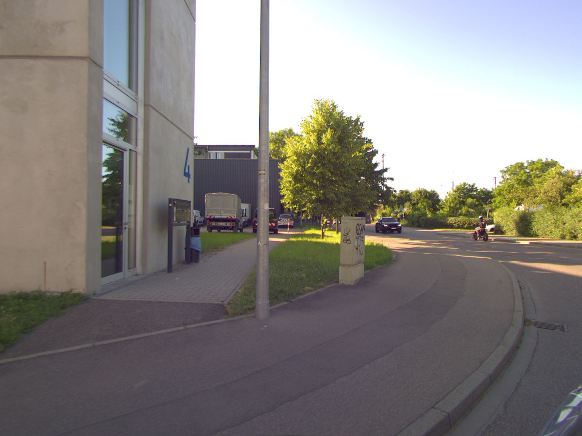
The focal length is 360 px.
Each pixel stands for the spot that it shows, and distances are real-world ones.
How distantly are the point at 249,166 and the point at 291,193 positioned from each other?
84.1ft

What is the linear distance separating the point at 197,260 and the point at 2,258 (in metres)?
4.72

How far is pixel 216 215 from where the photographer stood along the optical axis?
24266mm

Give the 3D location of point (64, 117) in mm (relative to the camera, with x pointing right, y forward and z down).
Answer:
(-3374, 5365, -1443)

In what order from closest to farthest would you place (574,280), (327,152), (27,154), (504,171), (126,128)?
(27,154)
(126,128)
(574,280)
(327,152)
(504,171)

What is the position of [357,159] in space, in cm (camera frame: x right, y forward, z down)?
(344, 1867, -291)

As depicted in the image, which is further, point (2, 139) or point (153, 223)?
point (153, 223)

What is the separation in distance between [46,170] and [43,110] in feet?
2.81

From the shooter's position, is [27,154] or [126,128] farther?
[126,128]

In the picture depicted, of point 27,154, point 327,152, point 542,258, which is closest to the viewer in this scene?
point 27,154

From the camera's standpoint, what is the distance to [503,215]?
3191 cm

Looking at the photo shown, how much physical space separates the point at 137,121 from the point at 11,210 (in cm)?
301

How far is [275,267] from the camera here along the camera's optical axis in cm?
820

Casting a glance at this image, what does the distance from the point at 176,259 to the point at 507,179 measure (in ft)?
281

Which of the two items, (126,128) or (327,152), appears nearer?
(126,128)

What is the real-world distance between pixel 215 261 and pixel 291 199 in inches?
381

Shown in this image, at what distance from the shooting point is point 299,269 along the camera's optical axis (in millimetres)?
7619

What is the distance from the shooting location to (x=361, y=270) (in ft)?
26.1

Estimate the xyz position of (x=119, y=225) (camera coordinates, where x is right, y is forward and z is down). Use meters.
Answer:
(-3.32, 6.98, 0.14)

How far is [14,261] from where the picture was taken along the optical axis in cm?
536

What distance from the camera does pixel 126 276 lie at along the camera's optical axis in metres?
7.06

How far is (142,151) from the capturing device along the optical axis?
7592mm

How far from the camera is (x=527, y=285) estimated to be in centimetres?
829
